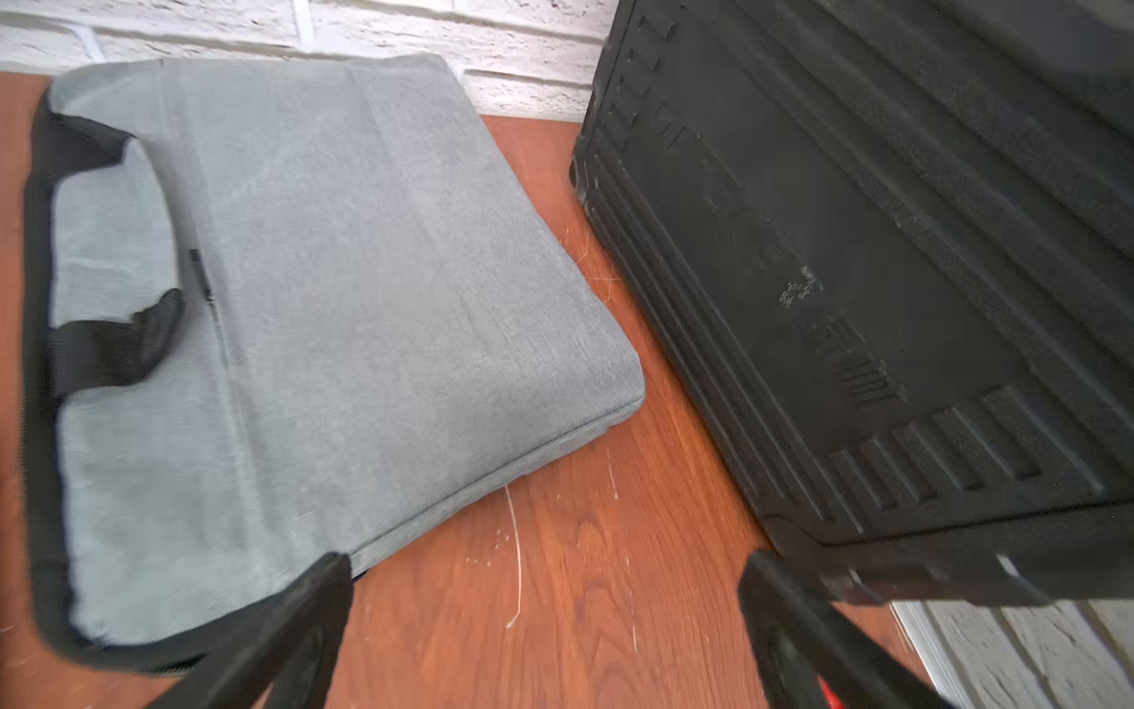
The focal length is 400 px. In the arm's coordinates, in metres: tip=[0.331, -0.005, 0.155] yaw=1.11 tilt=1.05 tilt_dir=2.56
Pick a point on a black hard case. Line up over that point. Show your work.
Black hard case: at (860, 244)
Going straight down, the gripper lands at: (504, 605)
Offset right in the image ≈ 0.130 m
Offset up in the image ≈ 0.121 m
Image right, in the arm's axes = (cos(yaw), sin(yaw)) = (cos(1.11), sin(1.11)) = (0.445, 0.896)
Image up, in the arm's axes = (-sin(yaw), cos(yaw)) = (-0.896, 0.445)
Move = offset right · image right + offset up · image up = 0.130 · (0.445, 0.896) + 0.121 · (-0.896, 0.445) = (-0.051, 0.170) m
Goal = tip + move = (0.331, -0.005) + (-0.051, 0.170) = (0.280, 0.165) m
Length of the move = √((-0.051)² + 0.170²) = 0.177 m
Lined up already (within 0.02 m)? 0.177 ≥ 0.02, so no
